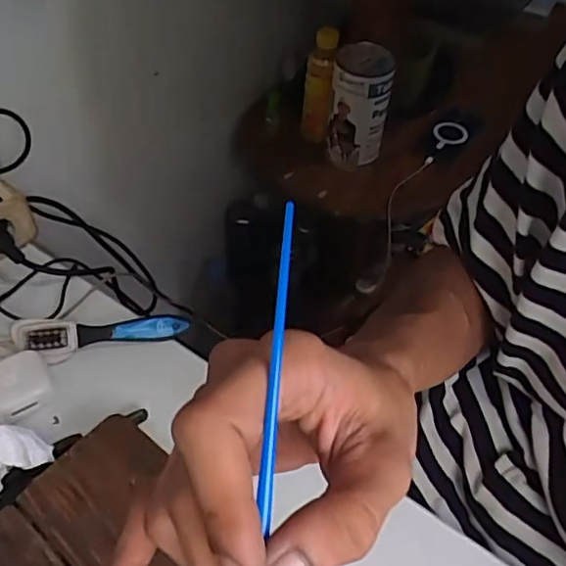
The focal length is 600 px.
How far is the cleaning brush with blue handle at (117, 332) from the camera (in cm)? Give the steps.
Edges: (12, 336), (186, 331)
True span: about 14.9 cm
Span in pixels = sqrt((186 - 12)^2 + (336 - 331)^2) = 174 px
Distance = focal length * true span / span in pixels = 600 * 14.9 / 174 = 51.4 cm
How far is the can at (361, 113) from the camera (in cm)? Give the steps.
Edges: (368, 41), (347, 169)
True span: about 19.3 cm
Span in pixels = sqrt((368 - 347)^2 + (169 - 41)^2) = 130 px
Distance = focal length * true span / span in pixels = 600 * 19.3 / 130 = 89.1 cm
